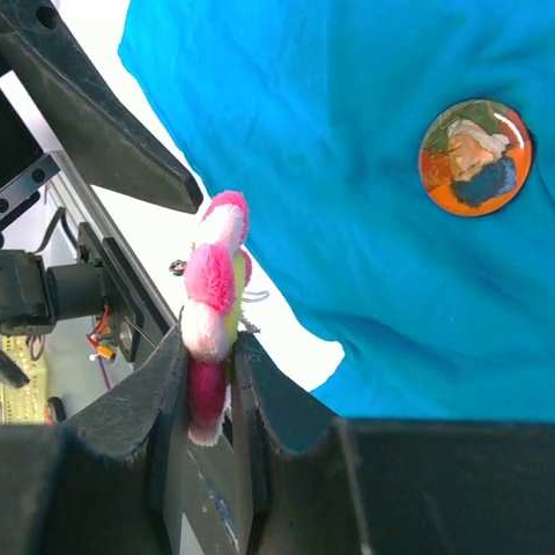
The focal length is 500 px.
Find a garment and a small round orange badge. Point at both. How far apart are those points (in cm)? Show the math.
Garment: pixel (525, 312), depth ≈ 18.1 cm
Small round orange badge: pixel (474, 155), depth ≈ 18.8 cm
Gap in the image plane ≈ 6.1 cm
Depth gap = 18.8 - 18.1 = 0.7 cm
Total distance = √(gap in the image plane² + depth gap²) = √(6.1² + 0.7²) = 6.1 cm
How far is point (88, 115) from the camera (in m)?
0.164
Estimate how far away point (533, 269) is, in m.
0.176
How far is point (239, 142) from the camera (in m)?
0.328
